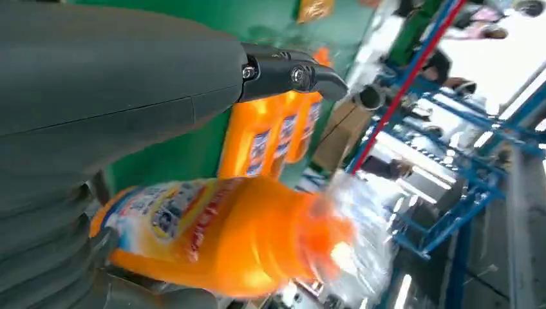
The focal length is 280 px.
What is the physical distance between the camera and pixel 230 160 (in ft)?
1.565

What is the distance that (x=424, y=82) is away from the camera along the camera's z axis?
2.739m

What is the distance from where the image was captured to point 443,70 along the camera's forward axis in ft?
8.597

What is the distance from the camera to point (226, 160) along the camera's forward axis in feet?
1.594

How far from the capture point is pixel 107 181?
1.028ft
